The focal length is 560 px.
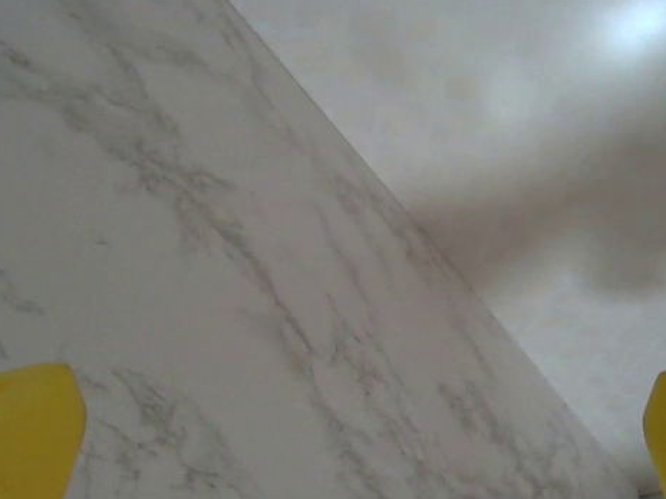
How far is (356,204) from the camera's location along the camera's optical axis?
51.7cm

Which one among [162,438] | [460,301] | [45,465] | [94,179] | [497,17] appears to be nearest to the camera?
[45,465]

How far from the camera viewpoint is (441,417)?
48.8cm

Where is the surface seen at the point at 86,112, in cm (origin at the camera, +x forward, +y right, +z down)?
(31.7, -13.8, -7.7)

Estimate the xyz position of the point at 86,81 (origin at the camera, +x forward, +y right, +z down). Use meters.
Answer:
(0.325, -0.142, -0.098)

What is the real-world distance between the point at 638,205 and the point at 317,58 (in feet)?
1.114

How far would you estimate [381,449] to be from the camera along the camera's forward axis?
408 mm

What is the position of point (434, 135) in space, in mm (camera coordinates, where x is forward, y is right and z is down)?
(528, 97, -109)

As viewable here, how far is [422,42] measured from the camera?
470 mm

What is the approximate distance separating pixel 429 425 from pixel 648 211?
0.985 feet

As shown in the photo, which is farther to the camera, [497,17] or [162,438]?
[497,17]

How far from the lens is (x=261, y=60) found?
19.04 inches

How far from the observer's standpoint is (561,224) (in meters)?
0.566

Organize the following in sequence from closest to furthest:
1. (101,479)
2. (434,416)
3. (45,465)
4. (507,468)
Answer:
(45,465)
(101,479)
(434,416)
(507,468)

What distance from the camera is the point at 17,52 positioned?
11.69 inches

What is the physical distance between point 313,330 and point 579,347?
0.430 metres

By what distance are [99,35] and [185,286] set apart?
167 millimetres

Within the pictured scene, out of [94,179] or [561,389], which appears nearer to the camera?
[94,179]

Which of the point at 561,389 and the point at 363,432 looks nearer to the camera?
the point at 363,432

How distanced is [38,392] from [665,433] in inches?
3.85

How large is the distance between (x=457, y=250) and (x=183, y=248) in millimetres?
362

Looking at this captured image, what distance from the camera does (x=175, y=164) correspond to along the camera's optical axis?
1.172 feet

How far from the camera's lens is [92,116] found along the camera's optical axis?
1.049 ft
